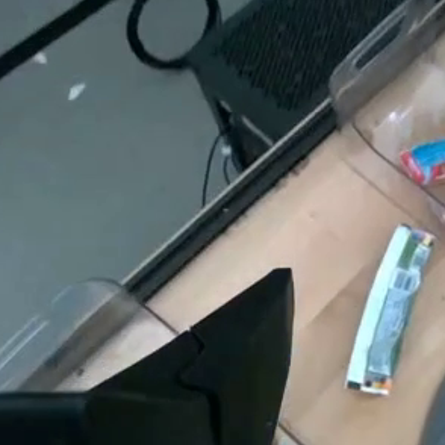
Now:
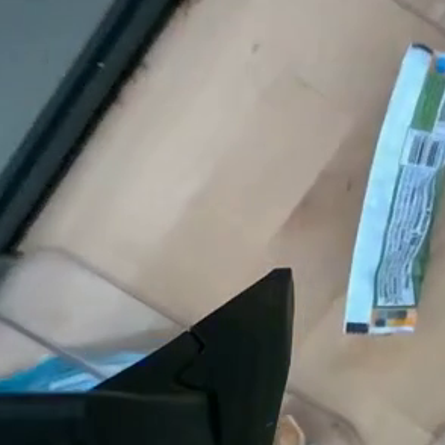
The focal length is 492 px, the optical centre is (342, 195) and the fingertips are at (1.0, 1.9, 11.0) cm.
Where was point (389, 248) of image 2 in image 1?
[378, 336]
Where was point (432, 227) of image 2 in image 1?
[404, 329]
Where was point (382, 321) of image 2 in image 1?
[369, 383]
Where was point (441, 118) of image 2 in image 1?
[413, 264]
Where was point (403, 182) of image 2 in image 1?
[389, 297]
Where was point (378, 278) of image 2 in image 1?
[370, 354]
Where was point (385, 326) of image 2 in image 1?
[371, 387]
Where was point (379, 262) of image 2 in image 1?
[371, 344]
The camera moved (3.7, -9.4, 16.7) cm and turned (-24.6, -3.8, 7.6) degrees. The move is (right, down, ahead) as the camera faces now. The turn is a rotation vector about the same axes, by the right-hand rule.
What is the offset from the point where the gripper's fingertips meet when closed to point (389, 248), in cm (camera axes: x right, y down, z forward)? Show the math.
Match in image 1: (378, 336)
Lens distortion: small
Without the rotation = (378, 336) rotated by (24.6, 3.8, -7.6) degrees = (414, 113)
Parallax in y = 113 - 248 = -135 px
Pixels from centre = 113 - 195 = -82 px
Depth = (focal length × move down - pixels from centre × move ahead) / parallax = (492 × (-9.4) - (-82) × 16.7) / (-135) = (-4624.8 - (-1369.4)) / (-135) = -3255.4 / (-135) = 24.1 cm
Right of the camera = (x - centre x) × depth / focal length = (389 - 342) × 24.1 / 492 = 2.3 cm
Down from the camera = (y - centre y) × depth / focal length = (248 - 195) × 24.1 / 492 = 2.6 cm
Offset = (right, down, depth) - fingertips = (2.3, 2.6, 24.1) - (1.0, 1.9, 11.0) = (1.3, 0.7, 13.1) cm
If I closed now, would that point be between the fingertips? no
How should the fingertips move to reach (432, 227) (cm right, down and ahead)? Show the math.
Match in image 1: (404, 329)
Lens distortion: small
Without the rotation = (404, 329) rotated by (24.6, 3.8, -7.6) degrees = (439, 103)
Parallax in y = 103 - 227 = -124 px
Pixels from centre = 103 - 195 = -92 px
Depth = (focal length × move down - pixels from centre × move ahead) / parallax = (492 × (-9.4) - (-92) × 16.7) / (-124) = (-4624.8 - (-1536.4)) / (-124) = -3088.4 / (-124) = 24.9 cm
Right of the camera = (x - centre x) × depth / focal length = (432 - 342) × 24.9 / 492 = 4.6 cm
Down from the camera = (y - centre y) × depth / focal length = (227 - 195) × 24.9 / 492 = 1.6 cm
Offset = (right, down, depth) - fingertips = (4.6, 1.6, 24.9) - (1.0, 1.9, 11.0) = (3.6, -0.3, 13.9) cm
If I closed now, would that point be between the fingertips? no
